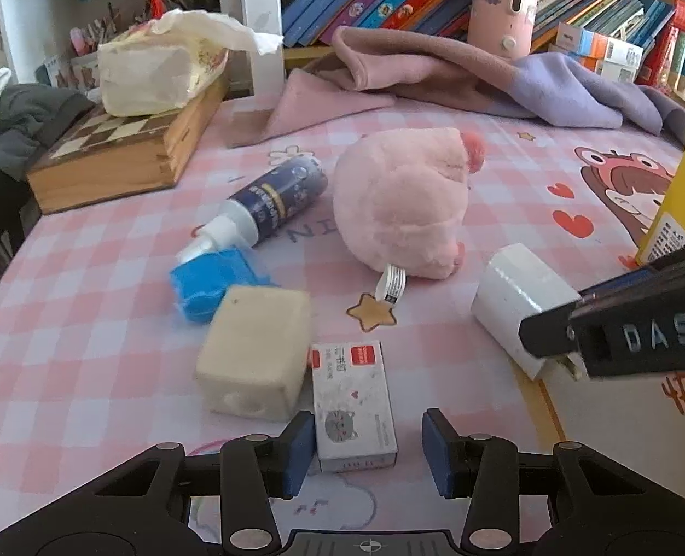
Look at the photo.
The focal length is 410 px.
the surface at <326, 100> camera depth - 0.380m
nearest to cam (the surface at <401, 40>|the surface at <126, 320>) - the surface at <126, 320>
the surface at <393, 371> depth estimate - 0.187m
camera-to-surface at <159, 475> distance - 0.076m
